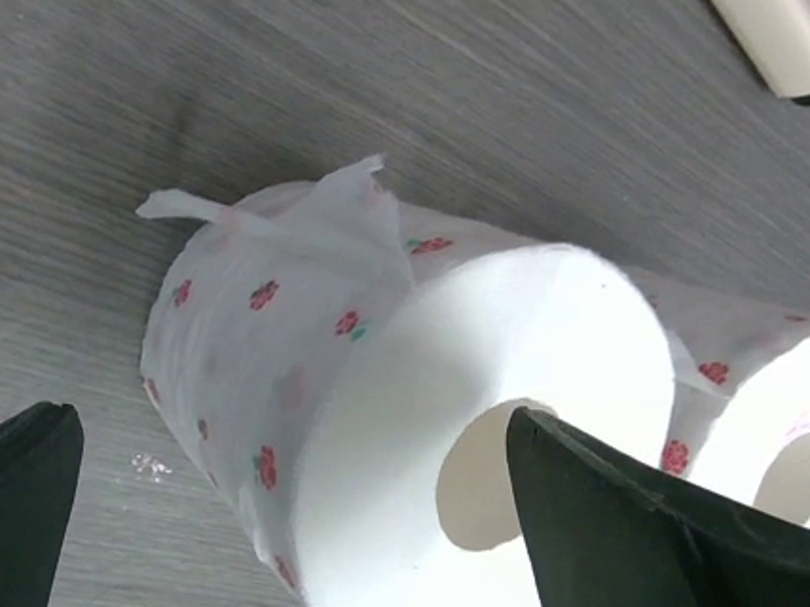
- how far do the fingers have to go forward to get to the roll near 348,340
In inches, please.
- 0.5 inches
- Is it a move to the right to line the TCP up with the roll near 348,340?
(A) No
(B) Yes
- B
